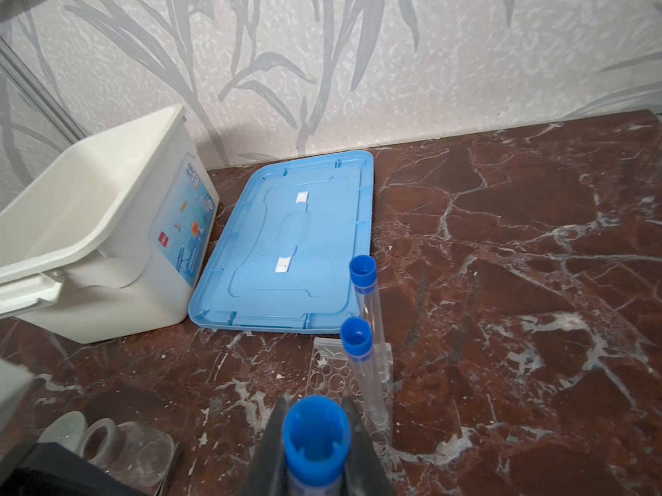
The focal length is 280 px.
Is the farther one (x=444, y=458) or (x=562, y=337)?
(x=562, y=337)

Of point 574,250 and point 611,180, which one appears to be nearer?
point 574,250

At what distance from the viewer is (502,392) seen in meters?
0.253

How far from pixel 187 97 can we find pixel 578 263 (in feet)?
2.322

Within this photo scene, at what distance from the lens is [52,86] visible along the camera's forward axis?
2.016 ft

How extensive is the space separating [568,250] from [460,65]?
31.9 centimetres

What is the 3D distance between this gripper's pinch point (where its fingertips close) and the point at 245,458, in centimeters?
22.8

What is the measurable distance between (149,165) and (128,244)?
0.103 meters

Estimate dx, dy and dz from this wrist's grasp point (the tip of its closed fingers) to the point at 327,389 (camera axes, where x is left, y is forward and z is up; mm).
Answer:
(-3, 189, -83)

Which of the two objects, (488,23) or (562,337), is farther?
(488,23)

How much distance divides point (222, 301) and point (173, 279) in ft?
0.228

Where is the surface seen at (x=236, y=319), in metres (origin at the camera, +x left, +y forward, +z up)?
(0.126, 0.357, -0.088)

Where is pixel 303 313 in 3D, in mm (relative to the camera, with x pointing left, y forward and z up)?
(36, 342, -75)

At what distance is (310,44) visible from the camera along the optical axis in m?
0.481

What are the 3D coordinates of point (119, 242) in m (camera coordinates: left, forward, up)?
(0.220, 0.273, 0.005)

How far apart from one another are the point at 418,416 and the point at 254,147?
589 millimetres

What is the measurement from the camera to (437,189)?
1.410 ft

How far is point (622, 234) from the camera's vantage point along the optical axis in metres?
0.322

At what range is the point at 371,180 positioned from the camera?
1.483ft

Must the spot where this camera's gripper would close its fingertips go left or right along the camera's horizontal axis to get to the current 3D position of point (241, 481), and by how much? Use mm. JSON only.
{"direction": "left", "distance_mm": 75}

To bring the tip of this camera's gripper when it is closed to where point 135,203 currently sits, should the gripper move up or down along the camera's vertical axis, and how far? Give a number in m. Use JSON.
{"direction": "up", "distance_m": 0.099}

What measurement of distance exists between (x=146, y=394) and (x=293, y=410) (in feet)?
1.141

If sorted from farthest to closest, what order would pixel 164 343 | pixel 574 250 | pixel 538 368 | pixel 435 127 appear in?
1. pixel 435 127
2. pixel 164 343
3. pixel 574 250
4. pixel 538 368

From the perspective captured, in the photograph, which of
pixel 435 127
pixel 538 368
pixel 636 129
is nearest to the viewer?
pixel 538 368

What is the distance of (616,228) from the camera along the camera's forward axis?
1.072 ft

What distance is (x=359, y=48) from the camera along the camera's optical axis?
47.5 cm

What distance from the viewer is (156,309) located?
341mm
